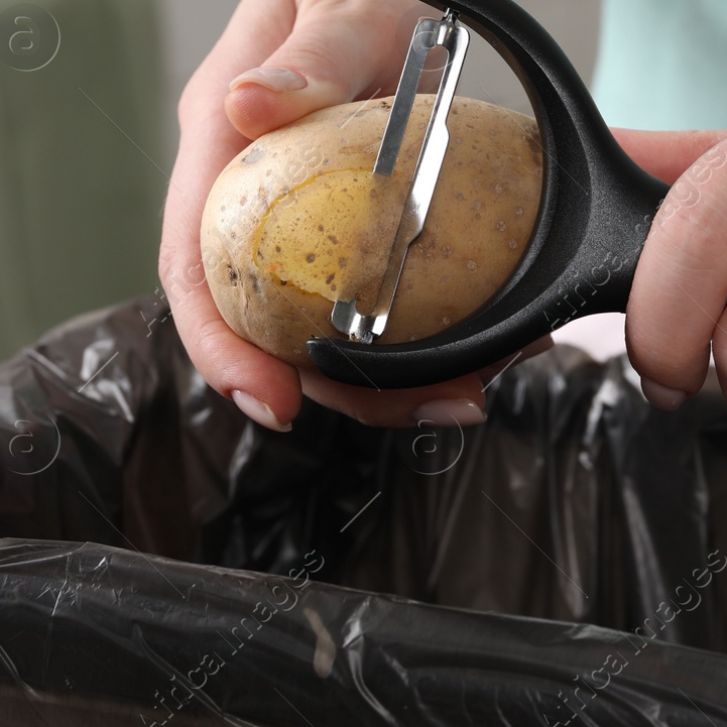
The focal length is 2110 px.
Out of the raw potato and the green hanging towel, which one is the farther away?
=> green hanging towel
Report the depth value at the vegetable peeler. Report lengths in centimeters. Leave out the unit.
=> 47.4
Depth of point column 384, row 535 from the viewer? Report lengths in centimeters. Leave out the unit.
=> 56.3
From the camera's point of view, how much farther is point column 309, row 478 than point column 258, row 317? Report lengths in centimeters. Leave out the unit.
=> 8.1
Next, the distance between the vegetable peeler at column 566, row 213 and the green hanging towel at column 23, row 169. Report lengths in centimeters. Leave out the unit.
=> 54.3
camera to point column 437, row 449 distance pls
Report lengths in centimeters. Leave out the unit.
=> 55.4
